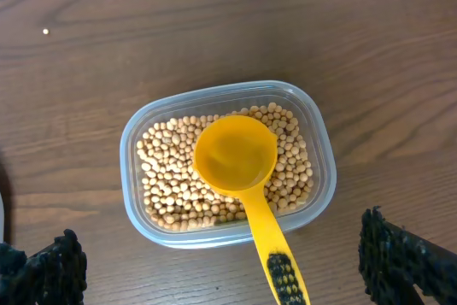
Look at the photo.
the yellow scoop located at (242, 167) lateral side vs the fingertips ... Right
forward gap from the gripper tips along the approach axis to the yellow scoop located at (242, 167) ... 13.5 centimeters
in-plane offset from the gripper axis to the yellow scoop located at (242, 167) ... 2.5 centimeters right, 3.7 centimeters down
